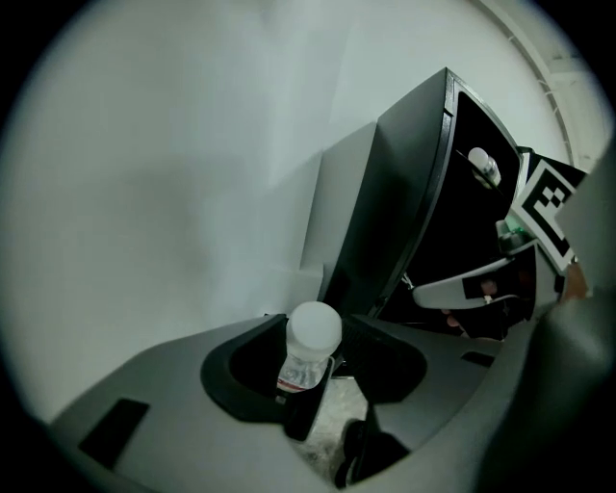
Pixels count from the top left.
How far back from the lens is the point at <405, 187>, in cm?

25.9 cm

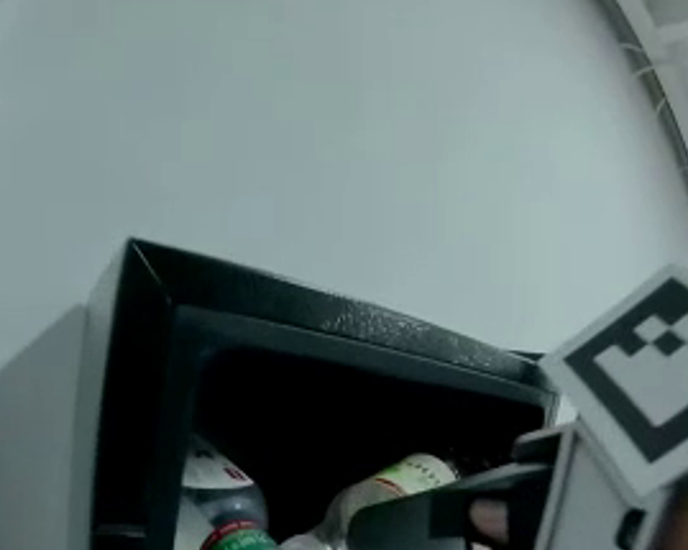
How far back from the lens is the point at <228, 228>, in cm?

51.2 cm

